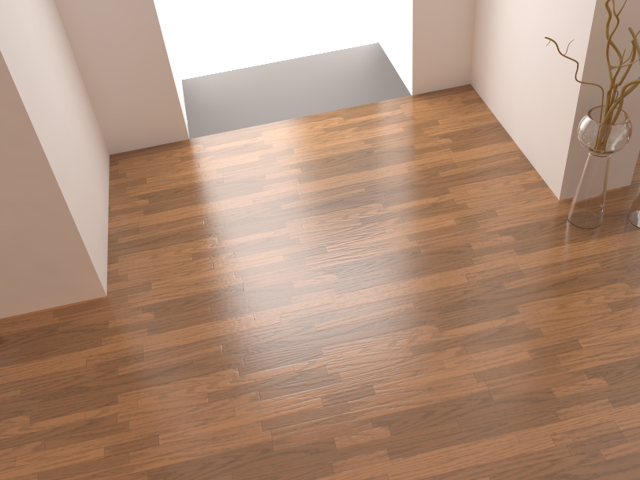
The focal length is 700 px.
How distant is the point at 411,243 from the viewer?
3.13 metres

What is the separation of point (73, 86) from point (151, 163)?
24.5 inches

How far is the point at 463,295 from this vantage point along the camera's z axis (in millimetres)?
2875

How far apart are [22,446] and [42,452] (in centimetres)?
9

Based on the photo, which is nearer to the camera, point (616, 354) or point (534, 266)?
point (616, 354)

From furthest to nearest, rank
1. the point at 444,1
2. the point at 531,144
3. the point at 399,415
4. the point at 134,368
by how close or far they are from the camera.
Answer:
the point at 444,1, the point at 531,144, the point at 134,368, the point at 399,415

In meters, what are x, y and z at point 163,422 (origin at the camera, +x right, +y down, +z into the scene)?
(-0.57, 0.67, 2.54)

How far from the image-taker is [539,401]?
2.48 metres

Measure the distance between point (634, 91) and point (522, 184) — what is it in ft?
2.14

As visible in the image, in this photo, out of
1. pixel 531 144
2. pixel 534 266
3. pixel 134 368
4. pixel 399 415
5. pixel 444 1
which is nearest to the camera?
pixel 399 415

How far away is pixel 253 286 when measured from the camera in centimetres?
302

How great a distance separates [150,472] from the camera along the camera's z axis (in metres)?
2.40

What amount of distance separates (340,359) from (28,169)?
4.48 ft

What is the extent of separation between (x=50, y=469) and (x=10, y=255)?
89cm

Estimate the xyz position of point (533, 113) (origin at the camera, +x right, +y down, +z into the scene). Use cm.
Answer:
(101, -60, 334)

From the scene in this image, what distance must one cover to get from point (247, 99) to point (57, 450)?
2782mm

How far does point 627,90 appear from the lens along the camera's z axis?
271 cm

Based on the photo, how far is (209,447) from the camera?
2.45 m

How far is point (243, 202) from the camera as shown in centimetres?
346

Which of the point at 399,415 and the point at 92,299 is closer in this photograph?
the point at 399,415

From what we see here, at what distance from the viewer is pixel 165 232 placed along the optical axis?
11.0 feet

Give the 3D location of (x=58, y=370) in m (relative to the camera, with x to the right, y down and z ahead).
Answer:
(-1.04, 0.52, 2.77)

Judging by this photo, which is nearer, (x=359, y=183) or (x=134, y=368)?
(x=134, y=368)
